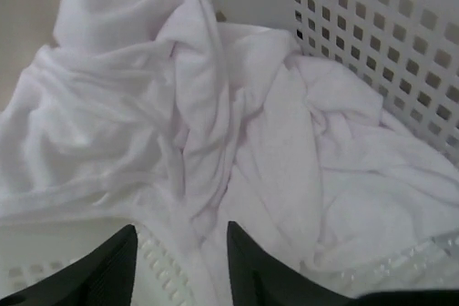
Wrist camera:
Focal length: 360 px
As viewed by the camera, the gripper fingers sit, relative to the basket at pixel (402, 23), on the left.
Which way the cloth at pixel (171, 120) moves to reach the basket at pixel (402, 23), left or right in the image: right.
Toward the basket at pixel (402, 23), the cloth at pixel (171, 120) must move in the image in this vertical direction: up.
